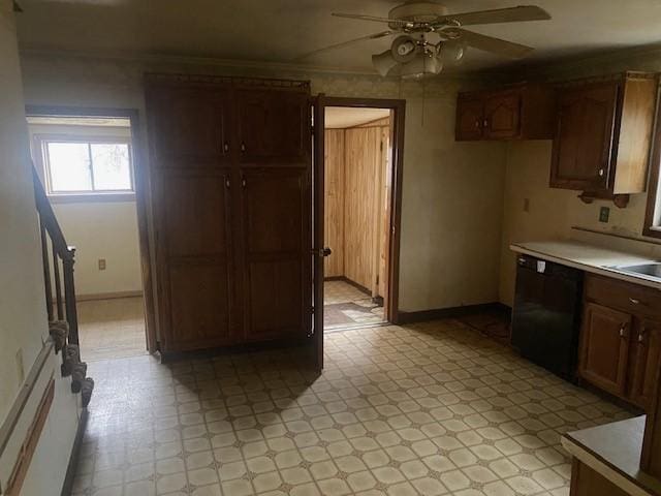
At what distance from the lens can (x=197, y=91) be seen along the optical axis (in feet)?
11.8

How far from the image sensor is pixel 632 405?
3.14 meters

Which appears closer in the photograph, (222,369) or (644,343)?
(644,343)

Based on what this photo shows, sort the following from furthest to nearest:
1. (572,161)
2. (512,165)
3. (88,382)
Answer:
(512,165) → (572,161) → (88,382)

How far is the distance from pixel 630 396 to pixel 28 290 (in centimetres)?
338

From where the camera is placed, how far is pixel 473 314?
5.07 m

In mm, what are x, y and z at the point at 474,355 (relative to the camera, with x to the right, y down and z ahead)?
(1195, 895, 4066)

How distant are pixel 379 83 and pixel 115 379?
3.25 metres

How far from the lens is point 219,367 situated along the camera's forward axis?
3846 mm

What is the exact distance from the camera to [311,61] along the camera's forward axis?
3945mm

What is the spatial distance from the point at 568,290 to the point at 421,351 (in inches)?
50.5

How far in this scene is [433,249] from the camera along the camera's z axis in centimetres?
481

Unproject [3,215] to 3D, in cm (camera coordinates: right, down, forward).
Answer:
(-111, -11, 167)

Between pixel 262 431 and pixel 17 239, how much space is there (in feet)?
5.80

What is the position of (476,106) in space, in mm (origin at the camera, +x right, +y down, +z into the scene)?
(1297, -1251, 4352)

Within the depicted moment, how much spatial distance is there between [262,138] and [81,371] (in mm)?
2045

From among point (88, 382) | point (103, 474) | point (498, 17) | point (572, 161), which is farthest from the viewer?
point (572, 161)

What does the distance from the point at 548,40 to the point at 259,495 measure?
3.24 m

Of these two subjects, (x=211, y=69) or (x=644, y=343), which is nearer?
(x=644, y=343)

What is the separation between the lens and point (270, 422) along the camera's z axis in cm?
305

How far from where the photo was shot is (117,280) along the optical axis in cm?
579

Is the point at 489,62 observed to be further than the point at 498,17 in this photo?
Yes

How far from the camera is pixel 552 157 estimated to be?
3.94m
